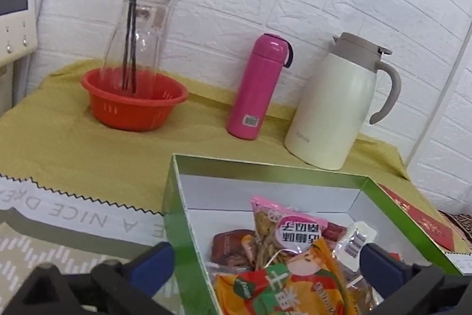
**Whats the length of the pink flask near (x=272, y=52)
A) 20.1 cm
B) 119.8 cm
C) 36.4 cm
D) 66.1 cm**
A

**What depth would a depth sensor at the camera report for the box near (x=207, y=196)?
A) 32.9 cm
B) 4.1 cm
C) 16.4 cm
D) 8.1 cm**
A

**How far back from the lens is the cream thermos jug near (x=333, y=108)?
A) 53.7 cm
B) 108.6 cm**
A

